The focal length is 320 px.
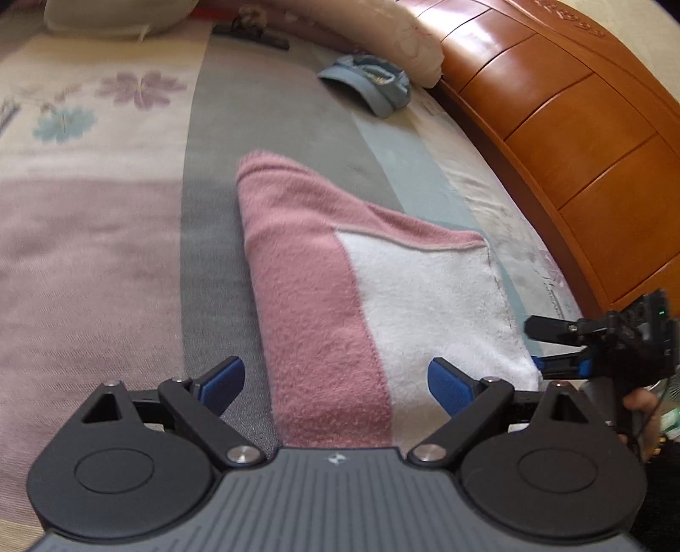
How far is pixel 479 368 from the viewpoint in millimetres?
202

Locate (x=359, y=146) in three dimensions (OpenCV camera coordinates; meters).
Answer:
(0.029, -0.187, 0.392)

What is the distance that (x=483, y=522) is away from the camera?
0.04 m

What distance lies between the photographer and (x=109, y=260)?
0.16m

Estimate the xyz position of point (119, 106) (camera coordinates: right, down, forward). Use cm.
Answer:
(-22.2, -18.5, 22.6)

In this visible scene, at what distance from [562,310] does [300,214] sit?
51.3 centimetres

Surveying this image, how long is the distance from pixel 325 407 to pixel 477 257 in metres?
0.21

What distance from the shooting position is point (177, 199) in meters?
0.21

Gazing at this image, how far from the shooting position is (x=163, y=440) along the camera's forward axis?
0.06 meters

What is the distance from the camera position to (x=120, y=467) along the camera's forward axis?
46mm

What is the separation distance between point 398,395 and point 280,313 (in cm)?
7.4

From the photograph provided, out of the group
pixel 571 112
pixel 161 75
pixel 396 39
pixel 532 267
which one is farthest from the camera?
pixel 396 39

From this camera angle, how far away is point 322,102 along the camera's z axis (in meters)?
0.42

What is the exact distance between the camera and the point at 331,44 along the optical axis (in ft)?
2.09

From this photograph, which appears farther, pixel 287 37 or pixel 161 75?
pixel 287 37

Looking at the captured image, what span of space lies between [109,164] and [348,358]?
0.768 ft

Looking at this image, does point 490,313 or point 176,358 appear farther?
point 490,313

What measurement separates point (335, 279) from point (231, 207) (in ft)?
0.37

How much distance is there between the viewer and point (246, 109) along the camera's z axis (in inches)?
12.42

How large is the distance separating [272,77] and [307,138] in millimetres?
167

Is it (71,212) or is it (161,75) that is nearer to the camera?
(71,212)

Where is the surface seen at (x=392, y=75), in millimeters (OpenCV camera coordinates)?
(110, -426, 528)

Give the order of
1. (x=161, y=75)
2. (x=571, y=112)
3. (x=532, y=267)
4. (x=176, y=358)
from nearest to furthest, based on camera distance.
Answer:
(x=176, y=358) → (x=161, y=75) → (x=532, y=267) → (x=571, y=112)
